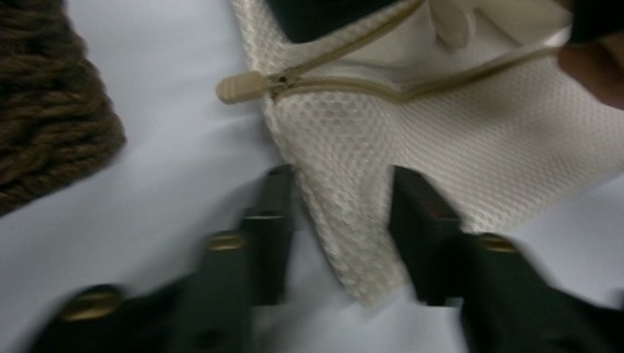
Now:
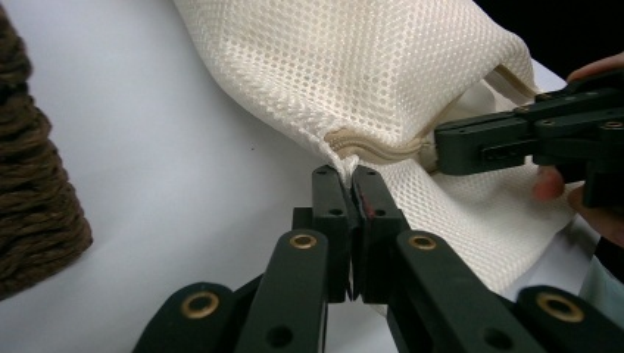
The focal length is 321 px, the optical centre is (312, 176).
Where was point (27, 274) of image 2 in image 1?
[60, 170]
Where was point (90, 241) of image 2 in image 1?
[123, 140]
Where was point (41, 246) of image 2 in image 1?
[70, 137]
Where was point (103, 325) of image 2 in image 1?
[146, 231]
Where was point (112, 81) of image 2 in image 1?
out of view
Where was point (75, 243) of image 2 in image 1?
[107, 138]
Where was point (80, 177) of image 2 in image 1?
[107, 73]
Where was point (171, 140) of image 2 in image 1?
[205, 35]
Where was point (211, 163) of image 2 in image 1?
[251, 64]
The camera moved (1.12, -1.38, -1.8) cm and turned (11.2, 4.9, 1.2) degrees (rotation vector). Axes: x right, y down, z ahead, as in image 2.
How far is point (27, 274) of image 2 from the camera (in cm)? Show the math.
In image 1: (60, 170)
Lens distortion: small
With the camera's turn undone = (60, 170) rotated by (-11.2, -4.9, -1.2) degrees = (8, 242)
Disparity in y = 242 - 274 = -32 px
Pixels from centre = 242 - 176 = 66 px
Depth = (focal length * move down - pixels from centre * move ahead) / disparity = (321 * (-1.38) - 66 * (-1.8)) / (-32) = (-442.98 - (-118.8)) / (-32) = -324.18 / (-32) = 10.1 cm
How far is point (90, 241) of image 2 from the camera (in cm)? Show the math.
In image 1: (123, 140)
Lens distortion: small
With the camera's turn undone = (123, 140) rotated by (-11.2, -4.9, -1.2) degrees = (84, 207)
Disparity in y = 207 - 241 = -34 px
Pixels from centre = 207 - 176 = 31 px
Depth = (focal length * move down - pixels from centre * move ahead) / disparity = (321 * (-1.38) - 31 * (-1.8)) / (-34) = (-442.98 - (-55.8)) / (-34) = -387.18 / (-34) = 11.4 cm
